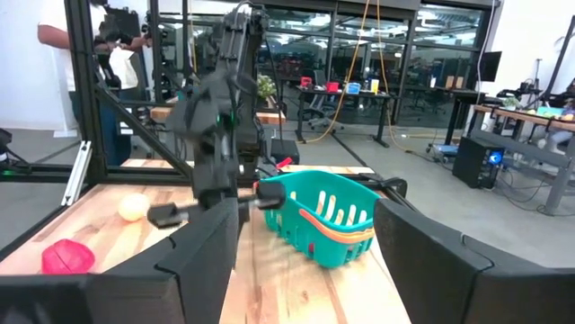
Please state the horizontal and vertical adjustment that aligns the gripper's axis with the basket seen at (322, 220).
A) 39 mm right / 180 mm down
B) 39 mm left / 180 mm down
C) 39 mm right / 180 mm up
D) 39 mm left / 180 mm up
A)

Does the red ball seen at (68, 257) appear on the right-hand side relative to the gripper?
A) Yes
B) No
B)

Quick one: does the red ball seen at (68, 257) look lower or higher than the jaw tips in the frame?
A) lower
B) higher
A)

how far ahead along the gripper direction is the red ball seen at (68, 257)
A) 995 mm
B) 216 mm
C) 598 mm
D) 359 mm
B)

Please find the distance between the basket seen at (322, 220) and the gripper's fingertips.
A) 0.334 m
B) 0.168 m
A)

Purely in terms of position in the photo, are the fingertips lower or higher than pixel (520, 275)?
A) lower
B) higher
B)

